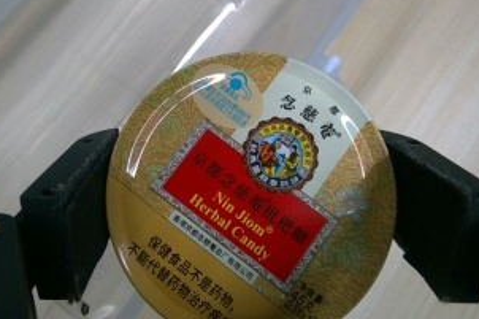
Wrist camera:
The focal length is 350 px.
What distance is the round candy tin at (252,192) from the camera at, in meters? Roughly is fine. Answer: 0.08 m
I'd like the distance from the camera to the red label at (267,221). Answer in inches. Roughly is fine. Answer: 3 in
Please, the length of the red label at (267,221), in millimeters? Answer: 34 mm
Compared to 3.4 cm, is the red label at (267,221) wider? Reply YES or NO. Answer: NO
